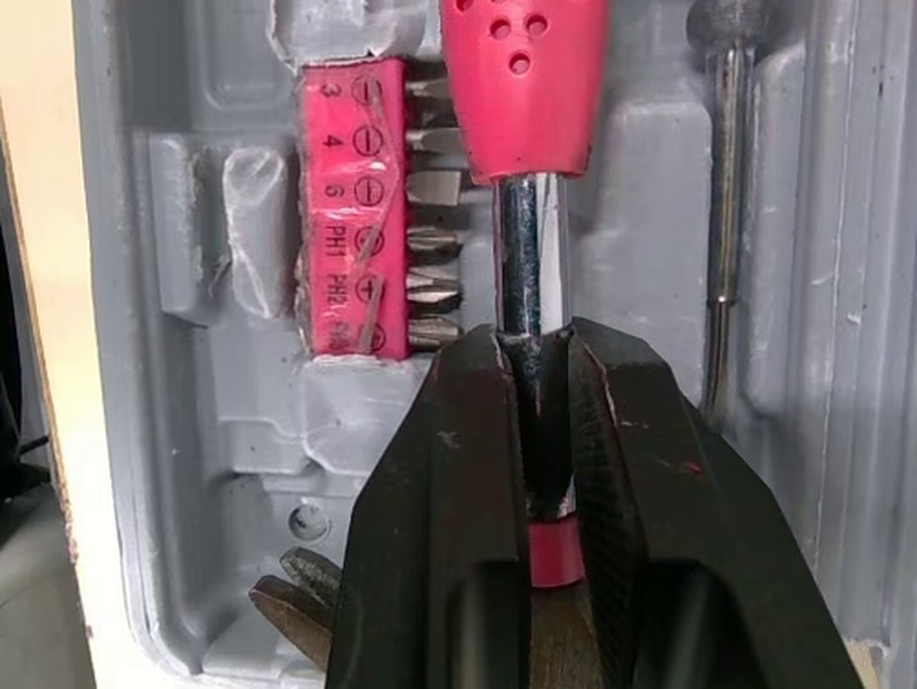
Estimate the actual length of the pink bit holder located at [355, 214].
1.7 inches.
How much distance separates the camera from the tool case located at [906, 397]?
3.9 inches.
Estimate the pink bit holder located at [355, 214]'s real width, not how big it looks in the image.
0.6 inches.
